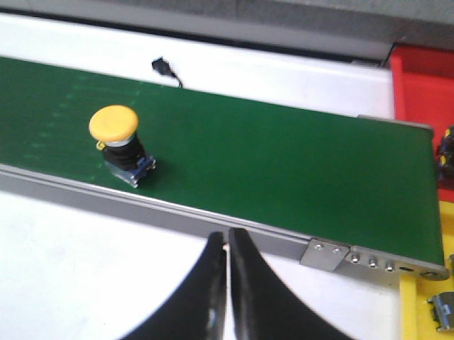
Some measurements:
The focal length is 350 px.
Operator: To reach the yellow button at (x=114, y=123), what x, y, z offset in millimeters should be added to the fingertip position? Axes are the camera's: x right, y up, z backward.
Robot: (-87, 61, -151)
